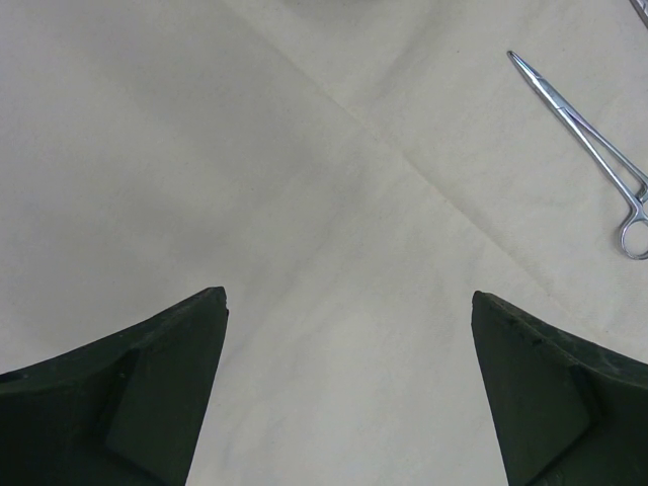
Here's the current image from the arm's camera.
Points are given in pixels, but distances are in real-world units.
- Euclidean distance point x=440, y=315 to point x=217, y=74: 19.2 centimeters.
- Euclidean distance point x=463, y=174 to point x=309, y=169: 9.1 centimeters.
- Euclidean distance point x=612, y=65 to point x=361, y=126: 15.3 centimeters.
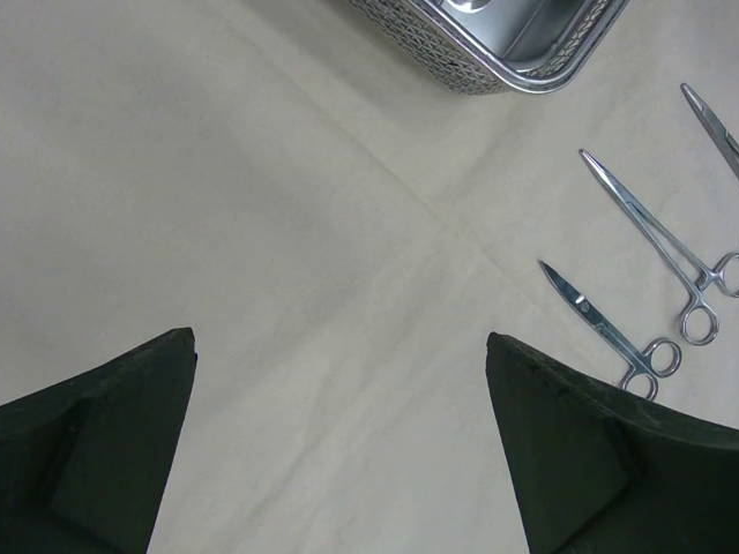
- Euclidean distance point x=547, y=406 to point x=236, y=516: 24.9 centimeters.
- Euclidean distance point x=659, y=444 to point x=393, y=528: 28.7 centimeters.
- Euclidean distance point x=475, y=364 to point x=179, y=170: 20.3 centimeters.
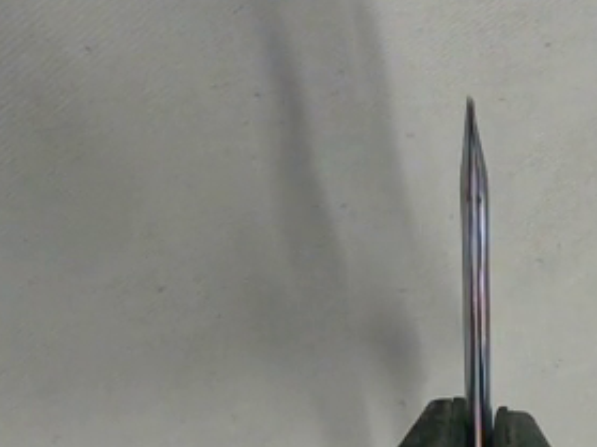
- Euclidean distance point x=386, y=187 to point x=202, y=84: 3.2 centimeters.
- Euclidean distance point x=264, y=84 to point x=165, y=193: 2.2 centimeters.
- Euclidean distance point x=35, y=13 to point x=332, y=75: 3.9 centimeters.
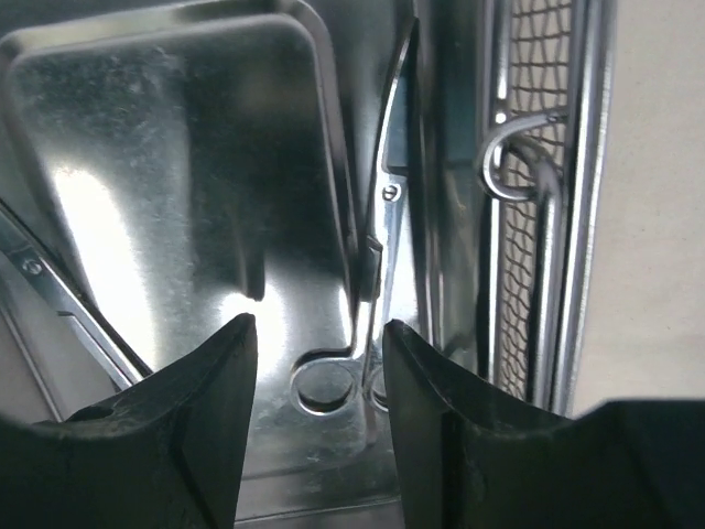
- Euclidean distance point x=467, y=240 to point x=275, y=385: 8.9 centimeters.
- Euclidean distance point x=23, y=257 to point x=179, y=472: 11.5 centimeters.
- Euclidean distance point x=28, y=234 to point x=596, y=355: 21.5 centimeters.
